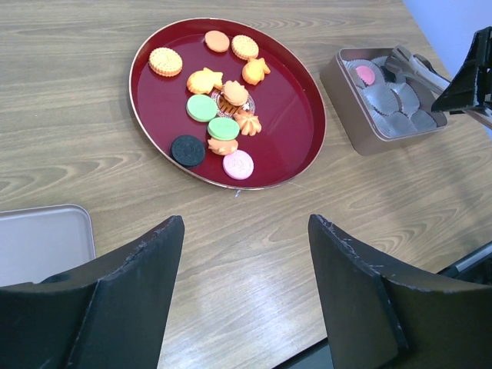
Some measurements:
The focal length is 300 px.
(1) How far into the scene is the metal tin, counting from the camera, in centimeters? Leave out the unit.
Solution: 51.2
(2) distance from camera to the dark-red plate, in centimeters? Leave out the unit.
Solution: 49.4
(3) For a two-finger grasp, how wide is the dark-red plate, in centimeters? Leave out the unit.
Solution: 29.3
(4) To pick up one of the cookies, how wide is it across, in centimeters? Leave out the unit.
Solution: 4.5
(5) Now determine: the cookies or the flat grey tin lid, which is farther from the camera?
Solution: cookies
